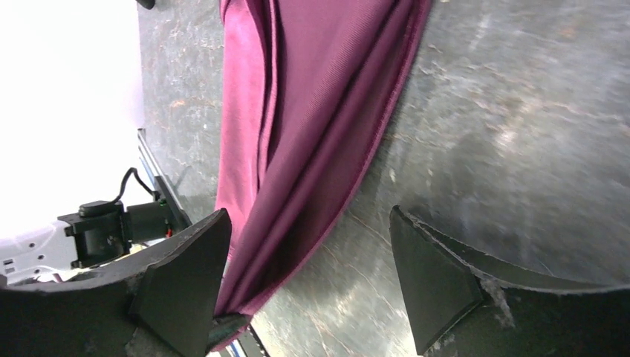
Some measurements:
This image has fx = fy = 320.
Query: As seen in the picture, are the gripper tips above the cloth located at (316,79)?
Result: No.
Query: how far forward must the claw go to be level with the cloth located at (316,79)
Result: About 5.4 centimeters.
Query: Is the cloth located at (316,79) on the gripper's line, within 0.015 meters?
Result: no
